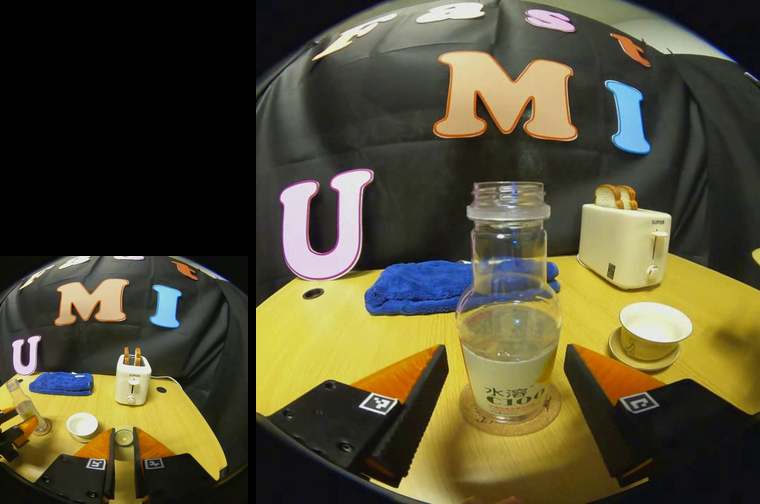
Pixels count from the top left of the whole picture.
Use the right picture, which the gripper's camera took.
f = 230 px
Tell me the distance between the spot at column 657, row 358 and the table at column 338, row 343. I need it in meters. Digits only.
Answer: 0.412
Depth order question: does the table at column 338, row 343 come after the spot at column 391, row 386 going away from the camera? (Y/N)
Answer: Y
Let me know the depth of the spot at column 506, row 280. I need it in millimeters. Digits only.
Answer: 99
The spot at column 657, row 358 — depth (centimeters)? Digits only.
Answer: 18.2
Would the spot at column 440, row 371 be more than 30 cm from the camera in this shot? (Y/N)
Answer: N
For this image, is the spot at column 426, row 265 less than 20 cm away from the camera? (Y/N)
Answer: N
